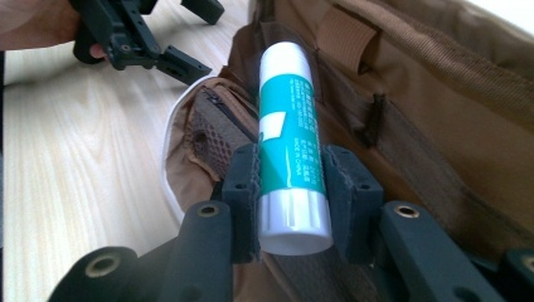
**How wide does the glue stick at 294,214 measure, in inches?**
0.9 in

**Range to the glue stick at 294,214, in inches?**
3.3 in.

